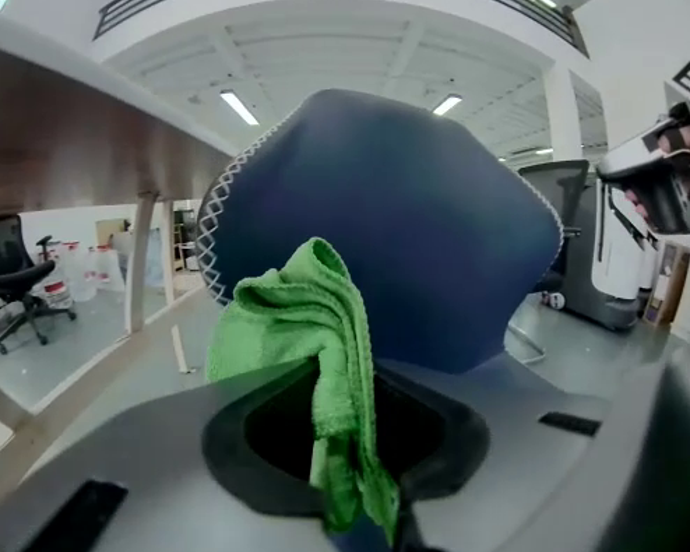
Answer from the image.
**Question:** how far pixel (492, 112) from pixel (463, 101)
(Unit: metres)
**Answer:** Approx. 0.71 meters.

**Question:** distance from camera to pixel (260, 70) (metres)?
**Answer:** Approx. 1.96 meters.

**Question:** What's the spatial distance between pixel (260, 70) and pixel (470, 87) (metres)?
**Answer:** Approx. 3.06 meters.

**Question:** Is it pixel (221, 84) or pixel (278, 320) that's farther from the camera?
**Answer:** Pixel (221, 84).

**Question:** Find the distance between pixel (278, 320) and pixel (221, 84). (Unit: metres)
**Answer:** Approx. 3.87 meters.

